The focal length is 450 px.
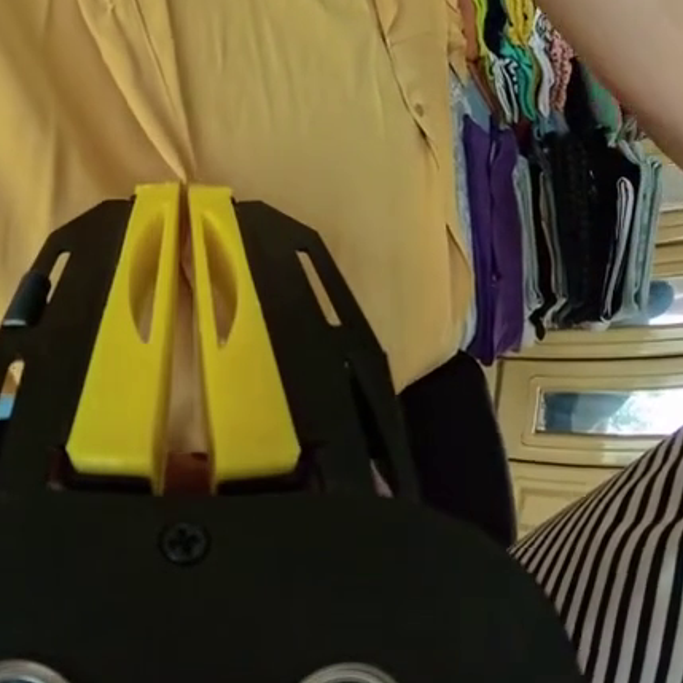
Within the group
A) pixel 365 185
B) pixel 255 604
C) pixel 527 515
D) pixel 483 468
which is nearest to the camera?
pixel 255 604

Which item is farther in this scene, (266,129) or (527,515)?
(527,515)

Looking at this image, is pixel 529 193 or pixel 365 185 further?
pixel 529 193

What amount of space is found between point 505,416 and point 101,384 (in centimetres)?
245.8

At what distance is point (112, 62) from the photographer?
0.581ft

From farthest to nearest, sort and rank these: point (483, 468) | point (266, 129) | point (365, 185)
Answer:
point (483, 468)
point (365, 185)
point (266, 129)

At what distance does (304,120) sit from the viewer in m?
0.359

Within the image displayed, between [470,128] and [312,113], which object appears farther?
[470,128]

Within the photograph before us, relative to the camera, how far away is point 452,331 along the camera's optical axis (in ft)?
2.451

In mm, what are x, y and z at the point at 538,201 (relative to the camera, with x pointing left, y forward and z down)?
(-640, 1350, -386)

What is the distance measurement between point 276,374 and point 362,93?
47.4 cm

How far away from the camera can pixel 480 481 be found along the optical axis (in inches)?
28.97

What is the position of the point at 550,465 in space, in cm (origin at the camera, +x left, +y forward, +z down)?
(-105.8, 222.5, 65.2)

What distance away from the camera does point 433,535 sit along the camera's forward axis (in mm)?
65

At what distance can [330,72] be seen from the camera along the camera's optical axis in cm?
40.3

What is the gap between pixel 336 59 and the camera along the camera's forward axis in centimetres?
41.4

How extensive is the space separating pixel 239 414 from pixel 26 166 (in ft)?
0.504

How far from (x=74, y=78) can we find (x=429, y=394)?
71.5 cm

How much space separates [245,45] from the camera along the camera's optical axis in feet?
0.942

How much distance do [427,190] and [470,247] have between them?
0.918 feet

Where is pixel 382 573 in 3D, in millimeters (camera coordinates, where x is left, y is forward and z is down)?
(-7, 60, 31)

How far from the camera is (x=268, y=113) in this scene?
0.313 metres

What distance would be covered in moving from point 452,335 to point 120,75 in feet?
2.130
